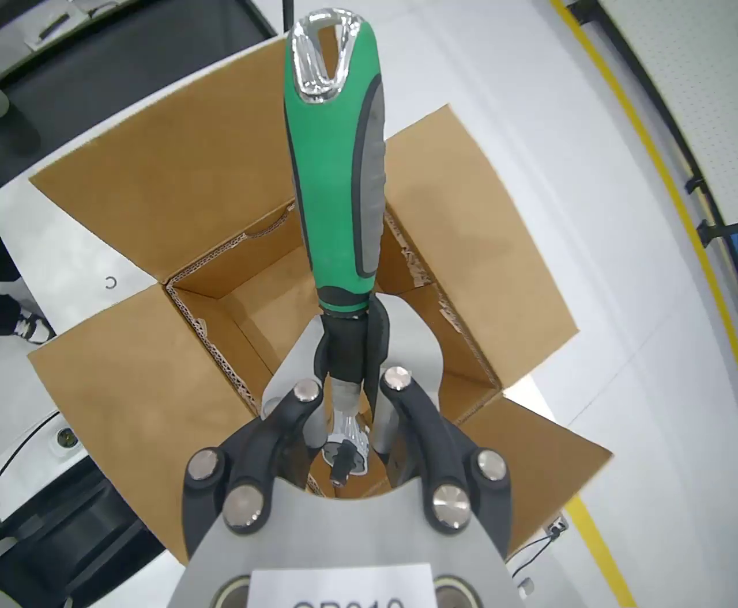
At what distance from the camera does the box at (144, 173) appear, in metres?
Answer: The estimated depth of the box at (144, 173) from the camera is 0.190 m.
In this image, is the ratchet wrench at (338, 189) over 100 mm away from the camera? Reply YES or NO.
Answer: NO
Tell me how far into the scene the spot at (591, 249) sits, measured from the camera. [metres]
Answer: The spot at (591, 249) appears at a camera distance of 1.394 m.
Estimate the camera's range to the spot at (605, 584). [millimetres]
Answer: The depth of the spot at (605, 584) is 1323 mm.
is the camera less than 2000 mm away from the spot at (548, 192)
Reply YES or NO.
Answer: YES
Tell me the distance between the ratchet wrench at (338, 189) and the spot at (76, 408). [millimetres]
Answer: The direct distance between the ratchet wrench at (338, 189) and the spot at (76, 408) works out to 300 mm.
